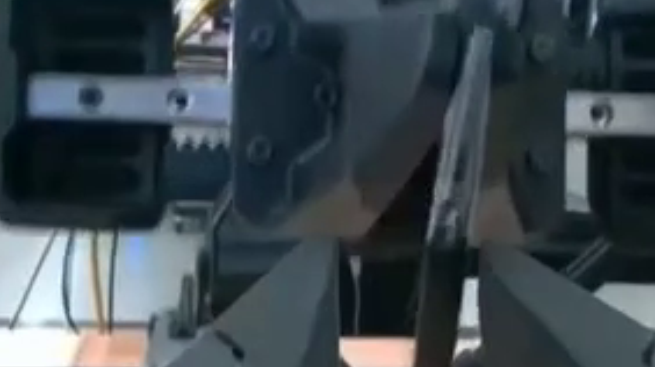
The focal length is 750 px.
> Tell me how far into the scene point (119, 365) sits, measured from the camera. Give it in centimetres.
61.0
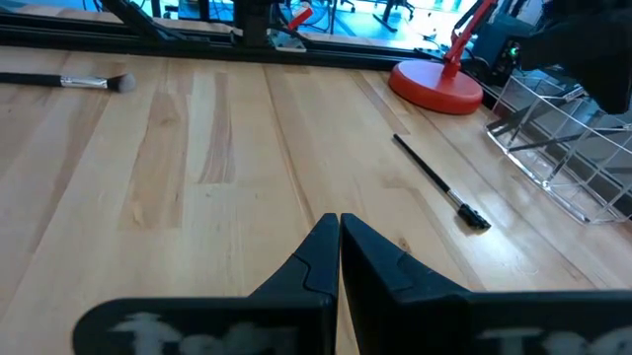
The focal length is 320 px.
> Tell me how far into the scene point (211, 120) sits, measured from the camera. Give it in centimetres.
35.4
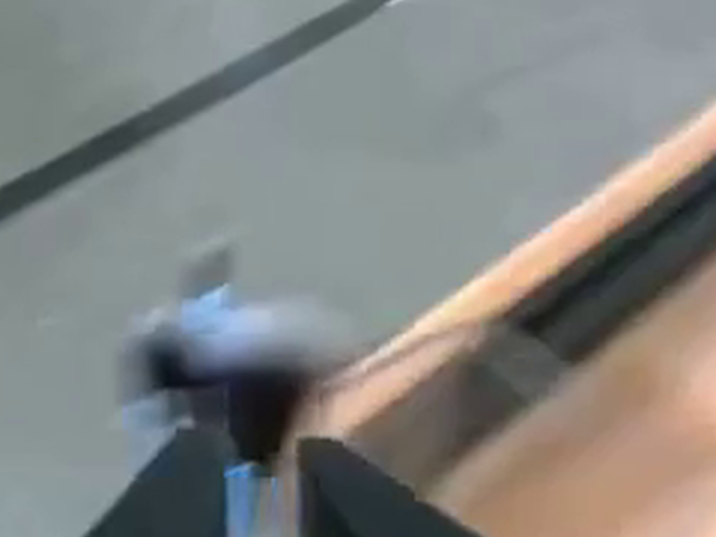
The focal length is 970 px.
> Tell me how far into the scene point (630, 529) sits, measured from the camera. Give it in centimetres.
25.1
